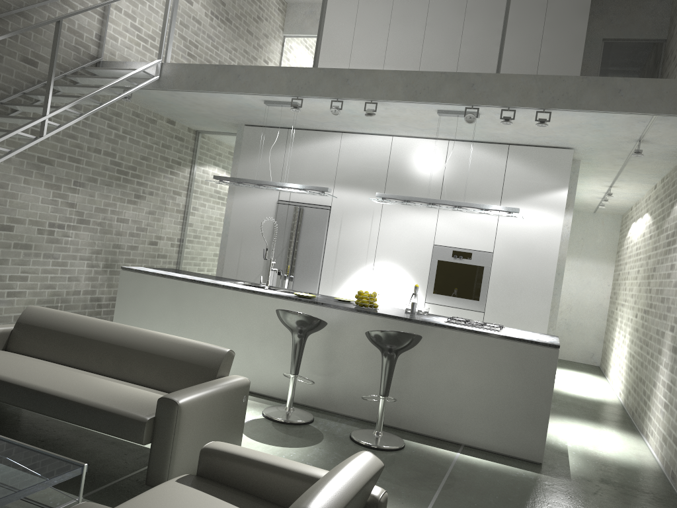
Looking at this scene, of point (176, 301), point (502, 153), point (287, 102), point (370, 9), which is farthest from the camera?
point (370, 9)

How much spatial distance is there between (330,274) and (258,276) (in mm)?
1011

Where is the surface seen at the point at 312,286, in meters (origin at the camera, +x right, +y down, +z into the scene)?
(-0.33, 0.42, 7.47)

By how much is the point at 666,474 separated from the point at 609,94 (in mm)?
3250

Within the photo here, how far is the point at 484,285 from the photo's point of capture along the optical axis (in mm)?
6786

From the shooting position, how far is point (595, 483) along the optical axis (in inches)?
176

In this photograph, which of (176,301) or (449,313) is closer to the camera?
(176,301)

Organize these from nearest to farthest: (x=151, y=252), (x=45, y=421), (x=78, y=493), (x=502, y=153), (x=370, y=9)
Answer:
1. (x=78, y=493)
2. (x=45, y=421)
3. (x=502, y=153)
4. (x=151, y=252)
5. (x=370, y=9)

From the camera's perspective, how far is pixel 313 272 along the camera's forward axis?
7.48 m

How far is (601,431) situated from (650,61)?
596 centimetres

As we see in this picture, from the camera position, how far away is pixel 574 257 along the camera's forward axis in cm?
1178

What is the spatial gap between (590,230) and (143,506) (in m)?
11.2

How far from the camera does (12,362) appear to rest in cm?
390

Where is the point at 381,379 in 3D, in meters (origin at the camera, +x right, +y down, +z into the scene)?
(0.35, 1.00, 4.70)

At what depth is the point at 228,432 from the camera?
3.73 meters

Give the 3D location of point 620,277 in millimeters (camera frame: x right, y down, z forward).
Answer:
(4964, 413, 10322)

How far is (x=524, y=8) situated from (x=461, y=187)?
3.76 metres

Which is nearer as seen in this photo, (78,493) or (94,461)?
(78,493)

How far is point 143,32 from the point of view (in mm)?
7623

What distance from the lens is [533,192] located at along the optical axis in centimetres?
666

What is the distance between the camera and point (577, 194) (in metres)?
9.72

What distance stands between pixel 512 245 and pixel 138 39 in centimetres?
534

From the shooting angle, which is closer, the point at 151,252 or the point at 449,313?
the point at 449,313
